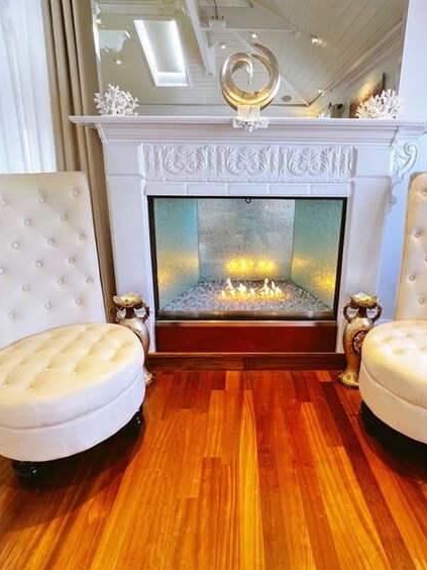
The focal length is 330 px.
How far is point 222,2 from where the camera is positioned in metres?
1.66

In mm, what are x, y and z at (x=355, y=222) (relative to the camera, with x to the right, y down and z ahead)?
(829, -362, 1815)

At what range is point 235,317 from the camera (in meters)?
2.11

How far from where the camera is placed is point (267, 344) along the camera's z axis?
6.84 feet

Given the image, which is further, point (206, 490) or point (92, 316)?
point (92, 316)

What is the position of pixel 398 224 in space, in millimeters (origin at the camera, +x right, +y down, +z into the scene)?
(1205, -393, 2011)

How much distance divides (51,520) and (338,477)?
106cm

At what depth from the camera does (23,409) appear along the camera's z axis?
3.95 ft

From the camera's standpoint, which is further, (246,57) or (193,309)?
(193,309)

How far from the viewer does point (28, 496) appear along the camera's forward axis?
4.47 ft

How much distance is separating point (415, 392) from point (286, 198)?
3.86ft

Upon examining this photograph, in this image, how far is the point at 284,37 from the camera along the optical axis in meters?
1.69

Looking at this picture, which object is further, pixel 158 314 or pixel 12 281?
pixel 158 314

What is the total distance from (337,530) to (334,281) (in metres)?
1.27

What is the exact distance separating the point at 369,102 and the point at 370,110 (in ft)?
0.13

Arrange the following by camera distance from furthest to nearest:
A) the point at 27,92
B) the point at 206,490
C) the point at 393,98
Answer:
the point at 27,92 → the point at 393,98 → the point at 206,490

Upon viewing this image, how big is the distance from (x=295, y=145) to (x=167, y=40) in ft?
2.85

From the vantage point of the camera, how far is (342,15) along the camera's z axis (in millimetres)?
1660

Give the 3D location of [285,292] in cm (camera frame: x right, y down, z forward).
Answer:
(51, 5, 225)

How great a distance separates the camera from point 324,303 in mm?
2089

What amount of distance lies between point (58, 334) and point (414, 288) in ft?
5.64

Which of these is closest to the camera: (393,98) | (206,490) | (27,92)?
(206,490)

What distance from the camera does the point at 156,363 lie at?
2096 millimetres
